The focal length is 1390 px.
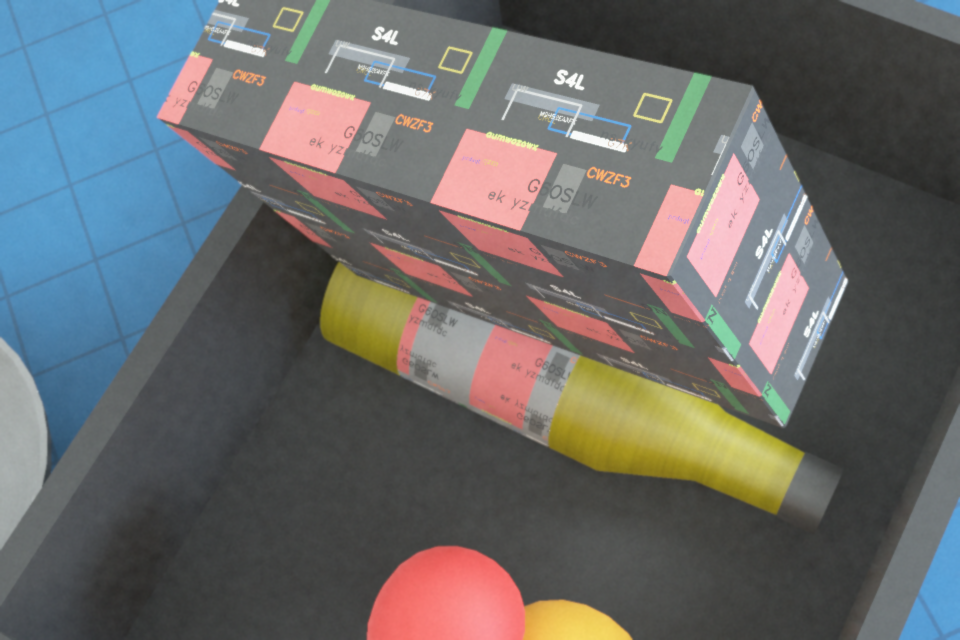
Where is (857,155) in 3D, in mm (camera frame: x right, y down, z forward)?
(180, -79, 666)

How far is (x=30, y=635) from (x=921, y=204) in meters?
0.439

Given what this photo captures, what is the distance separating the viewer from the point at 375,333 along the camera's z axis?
0.610 meters

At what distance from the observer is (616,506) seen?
2.030 ft

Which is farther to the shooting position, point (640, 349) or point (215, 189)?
point (215, 189)

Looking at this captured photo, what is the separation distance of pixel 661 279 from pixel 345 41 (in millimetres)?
146

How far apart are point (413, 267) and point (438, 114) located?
108 mm

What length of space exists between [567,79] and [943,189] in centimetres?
30.1

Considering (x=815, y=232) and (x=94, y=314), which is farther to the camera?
(x=94, y=314)

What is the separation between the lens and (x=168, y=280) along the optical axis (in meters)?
0.690

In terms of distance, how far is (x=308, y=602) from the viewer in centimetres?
61.6

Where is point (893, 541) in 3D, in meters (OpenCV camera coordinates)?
(0.153, 0.082, 0.516)

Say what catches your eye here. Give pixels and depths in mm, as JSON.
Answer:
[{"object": "bottle", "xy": [574, 401], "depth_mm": 581}]

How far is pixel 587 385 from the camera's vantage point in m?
0.580

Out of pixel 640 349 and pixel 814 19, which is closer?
pixel 640 349

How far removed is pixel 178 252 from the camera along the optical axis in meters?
0.695

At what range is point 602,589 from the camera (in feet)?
1.984

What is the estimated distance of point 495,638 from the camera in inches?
19.20
